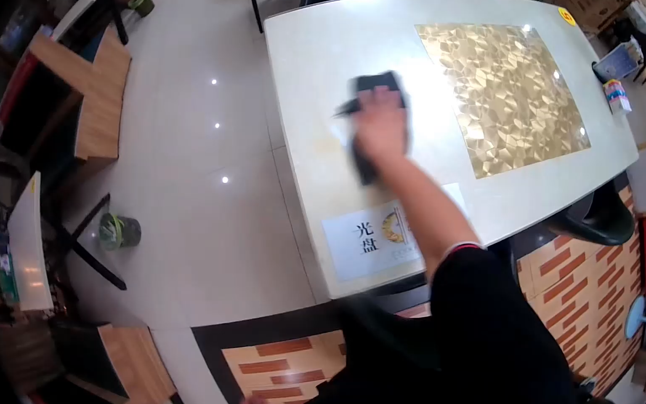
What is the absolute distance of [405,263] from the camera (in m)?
0.463

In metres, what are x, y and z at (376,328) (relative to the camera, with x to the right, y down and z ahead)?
(0.116, 0.291, 0.537)

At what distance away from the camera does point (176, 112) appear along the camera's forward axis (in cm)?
127.0

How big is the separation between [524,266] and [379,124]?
4.420ft

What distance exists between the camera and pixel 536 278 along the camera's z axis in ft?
3.605

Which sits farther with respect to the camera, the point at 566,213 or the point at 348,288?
the point at 566,213

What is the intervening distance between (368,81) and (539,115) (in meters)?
0.458

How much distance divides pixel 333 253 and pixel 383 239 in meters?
0.099

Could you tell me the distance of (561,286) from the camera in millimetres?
1051

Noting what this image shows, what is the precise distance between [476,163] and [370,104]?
9.97 inches

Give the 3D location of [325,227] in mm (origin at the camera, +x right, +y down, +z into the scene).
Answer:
(5, 48, 492)

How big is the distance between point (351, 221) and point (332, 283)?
4.87 inches

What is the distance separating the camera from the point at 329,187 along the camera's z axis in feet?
1.616

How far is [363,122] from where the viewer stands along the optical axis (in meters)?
0.467

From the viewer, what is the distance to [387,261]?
0.469m

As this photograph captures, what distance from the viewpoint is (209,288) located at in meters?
1.517

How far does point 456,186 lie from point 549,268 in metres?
1.338

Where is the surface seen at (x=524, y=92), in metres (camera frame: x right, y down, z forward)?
(0.514, -0.285, 0.472)

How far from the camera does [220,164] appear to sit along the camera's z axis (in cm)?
138.1
